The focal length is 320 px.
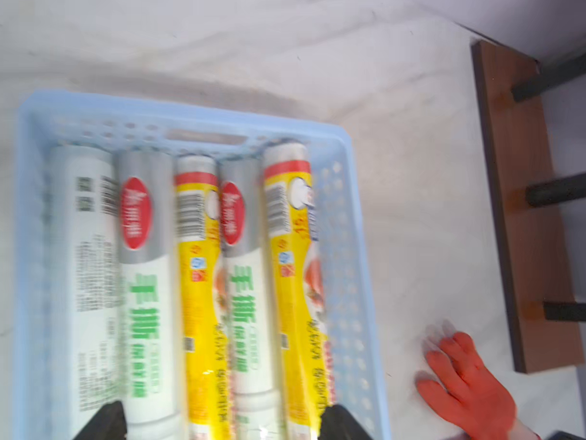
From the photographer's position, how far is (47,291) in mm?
190

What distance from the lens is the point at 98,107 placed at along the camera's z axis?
0.19 m

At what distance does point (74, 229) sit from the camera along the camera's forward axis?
0.648 ft

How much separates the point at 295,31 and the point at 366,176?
0.18 meters

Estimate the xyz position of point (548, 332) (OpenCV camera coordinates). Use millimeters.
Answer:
(357, 154, 540)

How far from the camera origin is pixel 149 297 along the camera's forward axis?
0.716 feet

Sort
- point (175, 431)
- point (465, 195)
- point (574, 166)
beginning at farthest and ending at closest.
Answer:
point (574, 166), point (465, 195), point (175, 431)

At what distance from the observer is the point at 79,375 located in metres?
0.18

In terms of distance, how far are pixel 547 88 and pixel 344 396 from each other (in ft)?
1.90

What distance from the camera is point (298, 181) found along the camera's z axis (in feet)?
0.90

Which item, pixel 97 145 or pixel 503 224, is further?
pixel 503 224

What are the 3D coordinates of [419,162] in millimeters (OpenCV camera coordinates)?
(163, -71, 482)

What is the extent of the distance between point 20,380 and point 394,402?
1.203ft

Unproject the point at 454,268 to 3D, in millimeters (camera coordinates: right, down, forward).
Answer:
(207, 63, 480)

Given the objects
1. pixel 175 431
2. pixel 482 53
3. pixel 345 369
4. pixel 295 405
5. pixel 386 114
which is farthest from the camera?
pixel 482 53

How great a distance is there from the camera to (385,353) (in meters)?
0.39

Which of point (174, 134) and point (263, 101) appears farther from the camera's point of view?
point (263, 101)

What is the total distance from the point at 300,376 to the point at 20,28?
35.4 cm

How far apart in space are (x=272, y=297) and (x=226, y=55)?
0.24 metres

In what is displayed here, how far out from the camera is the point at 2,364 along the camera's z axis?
7.63 inches

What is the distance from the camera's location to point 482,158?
565 millimetres

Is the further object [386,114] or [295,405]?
[386,114]

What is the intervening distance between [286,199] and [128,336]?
0.508 ft
